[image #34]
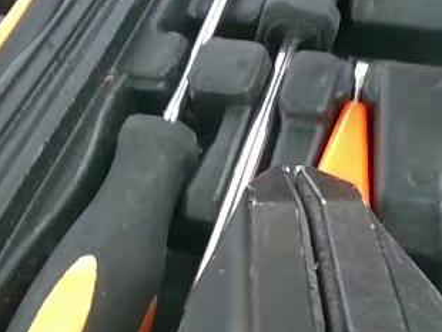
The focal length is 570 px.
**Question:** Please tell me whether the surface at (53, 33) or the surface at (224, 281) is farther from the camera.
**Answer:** The surface at (53, 33).

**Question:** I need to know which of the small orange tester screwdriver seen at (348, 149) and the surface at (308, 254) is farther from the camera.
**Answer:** The small orange tester screwdriver seen at (348, 149).

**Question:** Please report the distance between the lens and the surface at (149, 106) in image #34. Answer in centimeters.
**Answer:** 14.1 cm.

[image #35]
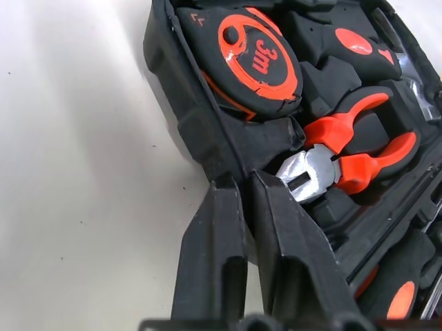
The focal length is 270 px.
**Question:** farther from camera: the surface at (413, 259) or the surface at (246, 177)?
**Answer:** The surface at (413, 259).

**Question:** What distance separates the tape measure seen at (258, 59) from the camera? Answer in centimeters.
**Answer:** 11.9 cm.

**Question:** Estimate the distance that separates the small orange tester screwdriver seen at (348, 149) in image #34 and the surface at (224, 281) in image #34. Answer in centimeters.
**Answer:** 6.4 cm.

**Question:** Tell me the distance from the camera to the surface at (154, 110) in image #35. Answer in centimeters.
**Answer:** 12.8 cm.

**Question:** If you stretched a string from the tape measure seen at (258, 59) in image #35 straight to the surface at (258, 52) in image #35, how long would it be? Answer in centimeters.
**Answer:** 0.3 cm.

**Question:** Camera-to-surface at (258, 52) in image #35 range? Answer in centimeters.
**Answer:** 12.0 cm.

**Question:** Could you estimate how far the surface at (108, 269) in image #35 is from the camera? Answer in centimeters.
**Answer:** 10.0 cm.

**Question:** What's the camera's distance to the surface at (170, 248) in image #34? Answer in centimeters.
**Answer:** 12.3 cm.

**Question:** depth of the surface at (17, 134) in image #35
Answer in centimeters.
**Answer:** 9.8 cm.

